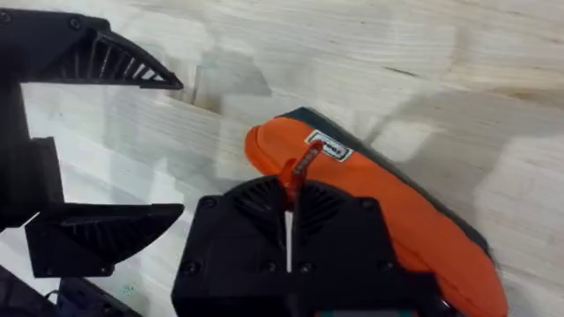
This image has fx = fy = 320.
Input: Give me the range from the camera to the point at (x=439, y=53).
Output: Approximately 0.28 m
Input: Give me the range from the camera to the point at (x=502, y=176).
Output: Approximately 0.26 m
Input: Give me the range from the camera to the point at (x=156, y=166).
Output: Approximately 0.40 m
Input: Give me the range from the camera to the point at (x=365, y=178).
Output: Approximately 0.24 m
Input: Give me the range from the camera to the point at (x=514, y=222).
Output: Approximately 0.26 m
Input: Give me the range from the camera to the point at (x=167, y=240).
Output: Approximately 0.40 m
